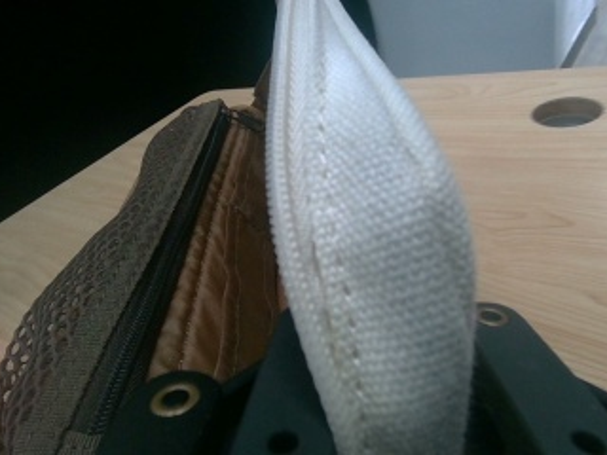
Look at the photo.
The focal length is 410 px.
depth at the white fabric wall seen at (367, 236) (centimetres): 6
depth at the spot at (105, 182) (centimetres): 51
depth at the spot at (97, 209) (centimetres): 46
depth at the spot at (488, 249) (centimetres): 22
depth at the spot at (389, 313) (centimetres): 6
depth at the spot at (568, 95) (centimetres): 32
